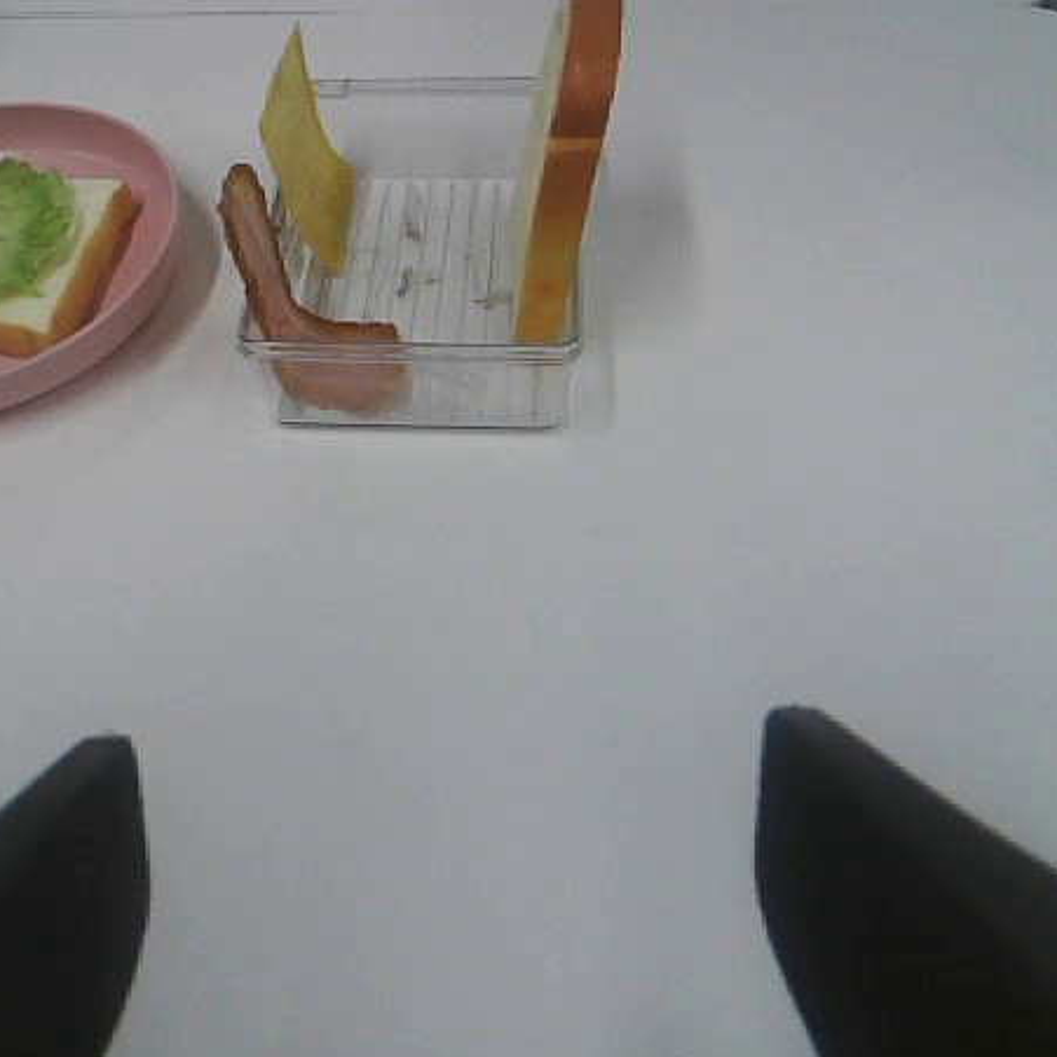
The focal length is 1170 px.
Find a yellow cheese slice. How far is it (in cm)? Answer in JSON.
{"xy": [315, 176], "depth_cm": 53.1}
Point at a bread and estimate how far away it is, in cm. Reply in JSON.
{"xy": [580, 66], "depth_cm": 41.0}
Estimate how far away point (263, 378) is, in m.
0.46
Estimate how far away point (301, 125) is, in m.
0.52
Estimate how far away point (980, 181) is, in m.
0.56
